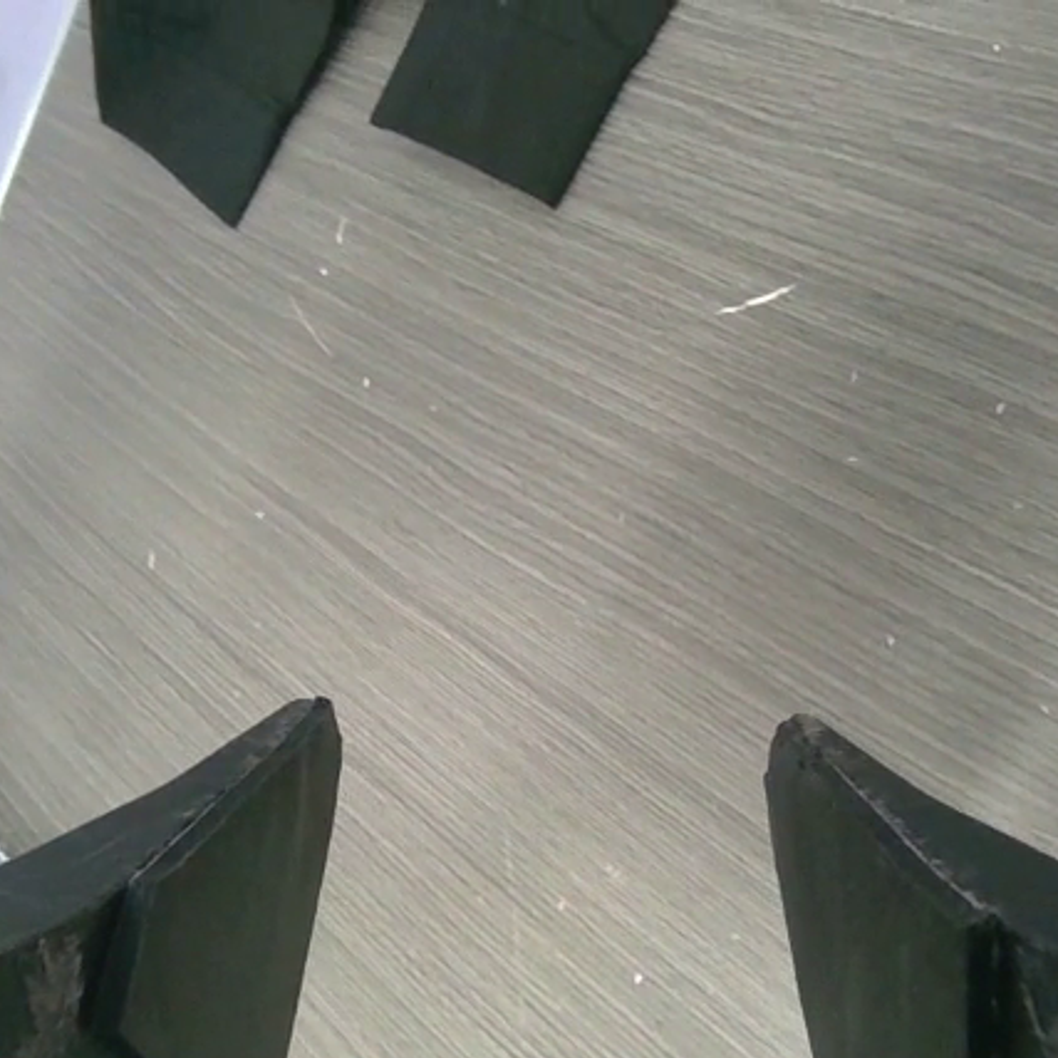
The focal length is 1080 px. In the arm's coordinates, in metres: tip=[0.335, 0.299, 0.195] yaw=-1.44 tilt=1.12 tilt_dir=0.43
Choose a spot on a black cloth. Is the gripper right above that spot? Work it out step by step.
Black cloth: at (514, 68)
Where the gripper would land: (883, 761)
Gap right in the picture: about -0.111 m
Gap up in the picture: about 0.244 m
Picture right, in the arm's axes = (cos(yaw), sin(yaw)) = (cos(-1.44), sin(-1.44)) = (0.130, -0.991)
Picture up, in the arm's axes = (-sin(yaw), cos(yaw)) = (0.991, 0.130)
Move = gap right * picture right + gap up * picture up = -0.111 * (0.130, -0.991) + 0.244 * (0.991, 0.130) = (0.227, 0.142) m
Target = tip + move = (0.335, 0.299) + (0.227, 0.142) = (0.562, 0.441) m
Distance to move = sqrt(0.227^2 + 0.142^2) = 0.268 m
Lined up (within 0.02 m)? 0.268 >= 0.02, so no
